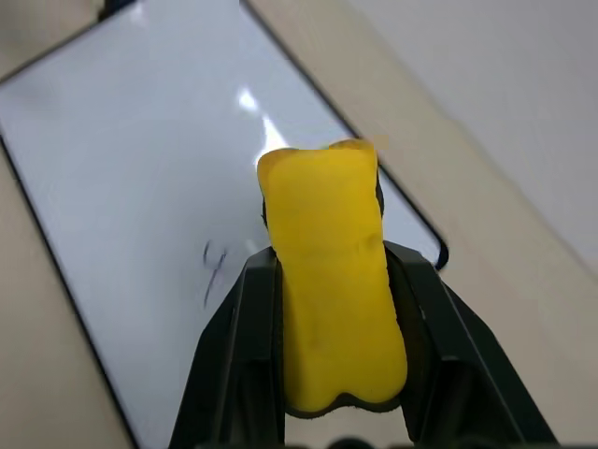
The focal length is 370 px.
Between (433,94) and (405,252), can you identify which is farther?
(433,94)

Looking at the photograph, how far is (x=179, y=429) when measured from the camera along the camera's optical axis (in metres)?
0.054

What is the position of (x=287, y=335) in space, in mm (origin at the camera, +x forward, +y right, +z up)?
(75, -1, -23)

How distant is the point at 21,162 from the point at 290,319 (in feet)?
0.862

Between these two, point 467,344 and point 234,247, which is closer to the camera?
point 467,344

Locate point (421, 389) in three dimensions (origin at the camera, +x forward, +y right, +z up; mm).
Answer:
(64, 22, -29)

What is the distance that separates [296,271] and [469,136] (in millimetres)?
227

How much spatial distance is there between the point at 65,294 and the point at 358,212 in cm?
22.2

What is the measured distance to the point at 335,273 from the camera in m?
0.077

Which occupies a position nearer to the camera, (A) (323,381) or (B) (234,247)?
(A) (323,381)

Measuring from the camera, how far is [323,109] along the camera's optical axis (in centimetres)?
24.0

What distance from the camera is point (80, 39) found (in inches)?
10.67

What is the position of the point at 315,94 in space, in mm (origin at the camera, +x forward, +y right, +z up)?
(243, 14, 85)

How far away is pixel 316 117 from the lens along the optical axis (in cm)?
23.7

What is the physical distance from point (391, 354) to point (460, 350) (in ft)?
0.046

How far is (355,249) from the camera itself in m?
0.079

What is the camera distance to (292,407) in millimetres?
71

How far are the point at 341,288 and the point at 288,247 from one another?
15mm

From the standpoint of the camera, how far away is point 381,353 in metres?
0.071

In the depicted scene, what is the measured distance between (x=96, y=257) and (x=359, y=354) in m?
0.209

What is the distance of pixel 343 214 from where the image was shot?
0.081 meters
